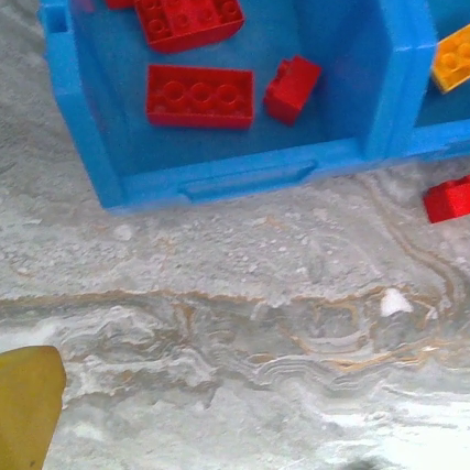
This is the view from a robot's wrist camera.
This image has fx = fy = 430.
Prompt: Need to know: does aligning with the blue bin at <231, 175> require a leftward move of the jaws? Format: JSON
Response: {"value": true}

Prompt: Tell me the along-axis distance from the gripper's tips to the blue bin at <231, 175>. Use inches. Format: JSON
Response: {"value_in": 5.5}

